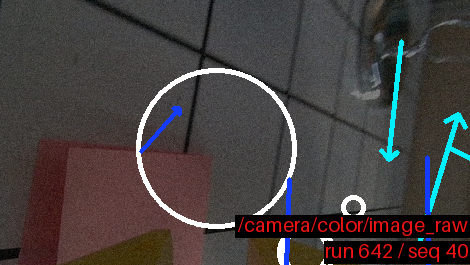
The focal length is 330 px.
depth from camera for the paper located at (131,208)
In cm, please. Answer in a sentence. That's 14.2 cm.
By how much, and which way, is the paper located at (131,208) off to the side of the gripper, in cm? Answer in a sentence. That's 3.3 cm to the left.
